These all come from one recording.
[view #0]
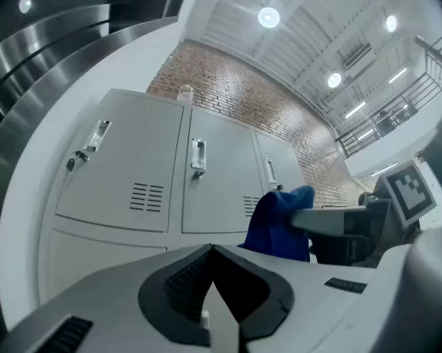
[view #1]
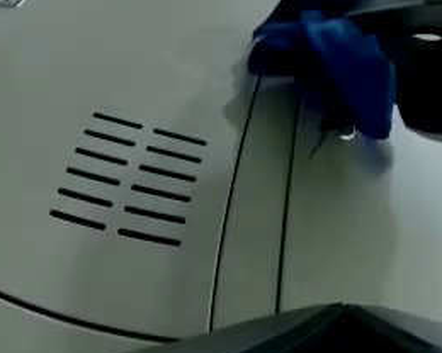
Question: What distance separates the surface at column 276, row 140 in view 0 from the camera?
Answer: Approximately 599 millimetres

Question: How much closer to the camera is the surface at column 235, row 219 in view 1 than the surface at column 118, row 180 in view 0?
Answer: 95 millimetres

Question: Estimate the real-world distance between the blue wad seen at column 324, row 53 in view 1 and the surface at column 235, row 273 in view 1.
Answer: Approximately 122 millimetres

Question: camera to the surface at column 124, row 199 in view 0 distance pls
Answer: Approximately 220 millimetres

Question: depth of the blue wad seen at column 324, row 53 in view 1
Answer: Approximately 123 millimetres

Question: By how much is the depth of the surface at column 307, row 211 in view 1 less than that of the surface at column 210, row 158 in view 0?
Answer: 227 millimetres

